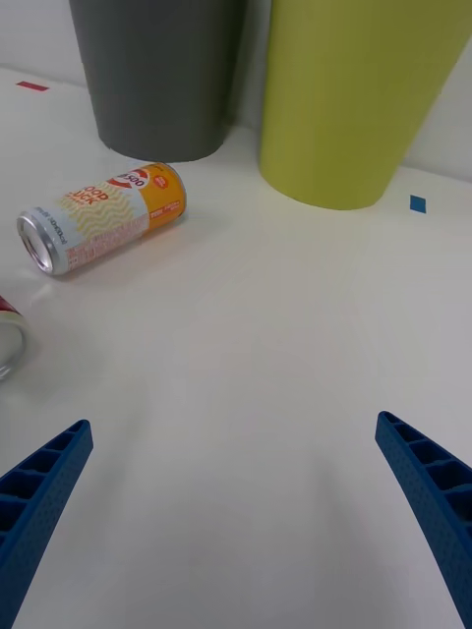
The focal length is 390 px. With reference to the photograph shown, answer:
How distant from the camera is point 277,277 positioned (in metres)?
0.340

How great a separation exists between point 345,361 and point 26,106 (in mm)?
536

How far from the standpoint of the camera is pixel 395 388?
0.274 meters

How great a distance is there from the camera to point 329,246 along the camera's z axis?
38.1 centimetres

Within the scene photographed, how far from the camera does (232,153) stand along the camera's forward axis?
495mm

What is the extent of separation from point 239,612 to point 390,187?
472 millimetres

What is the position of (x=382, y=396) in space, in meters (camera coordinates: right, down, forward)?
(0.103, 0.057, 0.268)

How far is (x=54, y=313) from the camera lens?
0.927ft

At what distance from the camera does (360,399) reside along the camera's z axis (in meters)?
0.264

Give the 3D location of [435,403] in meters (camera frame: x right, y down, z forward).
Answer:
(0.141, 0.062, 0.269)

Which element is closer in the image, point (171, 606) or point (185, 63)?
point (171, 606)

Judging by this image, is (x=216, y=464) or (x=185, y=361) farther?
(x=185, y=361)

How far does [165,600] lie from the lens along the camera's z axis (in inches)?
6.94

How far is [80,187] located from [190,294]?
19.2cm

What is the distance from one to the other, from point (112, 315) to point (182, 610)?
188mm

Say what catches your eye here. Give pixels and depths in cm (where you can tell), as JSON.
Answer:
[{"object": "shiny red can", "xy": [7, 334]}, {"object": "light green bin", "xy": [359, 92], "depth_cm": 33.7}, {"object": "gray bin", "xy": [162, 74], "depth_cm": 38.5}, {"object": "orange-and-white can", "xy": [103, 214], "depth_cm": 29.6}]

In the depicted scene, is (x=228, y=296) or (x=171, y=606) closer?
(x=171, y=606)

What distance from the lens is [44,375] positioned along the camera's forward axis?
247 mm
